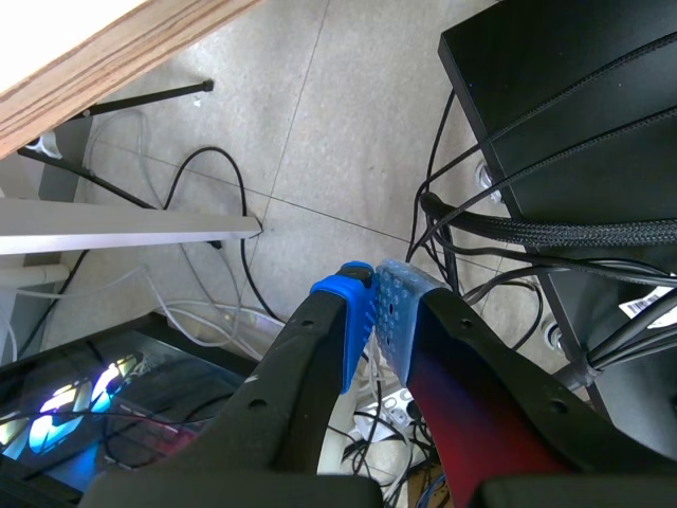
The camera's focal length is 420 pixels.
**Question:** Need depth of the spot at [535, 340] from the camera.
**Answer:** 28.7 inches

**Question:** Camera distance of the spot at [374, 94]?
**Answer:** 29.4 inches

**Question:** depth of the spot at [47, 386]
**Answer:** 22.9 inches

**Question:** what depth is the spot at [130, 40] at
**Answer:** 3.0 inches

**Question:** Estimate the distance between the camera and the spot at [353, 257].
**Answer:** 31.0 inches

**Question:** Range to the spot at [387, 46]?
**Answer:** 29.0 inches

**Question:** i need the depth for the spot at [8, 269]
**Answer:** 28.9 inches

